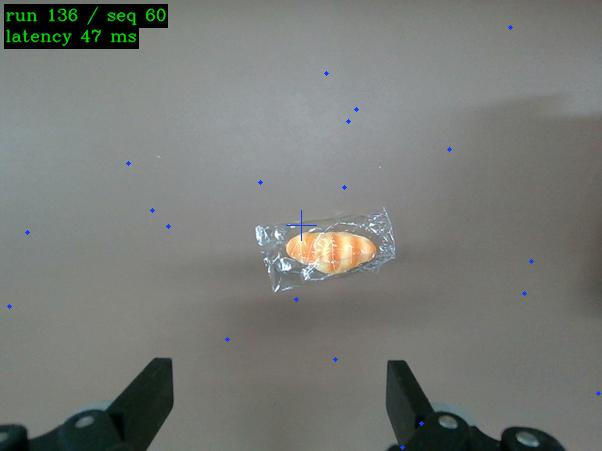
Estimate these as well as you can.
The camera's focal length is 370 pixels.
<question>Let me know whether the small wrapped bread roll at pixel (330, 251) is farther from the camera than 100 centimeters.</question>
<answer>No.</answer>
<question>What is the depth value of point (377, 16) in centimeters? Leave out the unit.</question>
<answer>51.8</answer>
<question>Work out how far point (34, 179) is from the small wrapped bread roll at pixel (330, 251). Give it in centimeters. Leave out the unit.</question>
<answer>46.6</answer>
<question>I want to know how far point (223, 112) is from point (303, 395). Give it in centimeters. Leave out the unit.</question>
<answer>46.7</answer>
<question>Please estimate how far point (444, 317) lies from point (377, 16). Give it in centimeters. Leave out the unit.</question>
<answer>46.4</answer>
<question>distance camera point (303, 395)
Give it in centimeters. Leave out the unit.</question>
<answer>59.9</answer>
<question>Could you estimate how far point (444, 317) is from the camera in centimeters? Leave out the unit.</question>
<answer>57.8</answer>
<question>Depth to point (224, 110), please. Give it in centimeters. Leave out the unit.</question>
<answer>53.9</answer>
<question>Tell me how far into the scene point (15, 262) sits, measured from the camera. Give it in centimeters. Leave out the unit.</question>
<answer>57.4</answer>
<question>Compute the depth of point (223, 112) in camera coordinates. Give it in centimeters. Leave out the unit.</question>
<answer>54.0</answer>
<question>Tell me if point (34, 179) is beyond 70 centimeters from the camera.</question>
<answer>No.</answer>
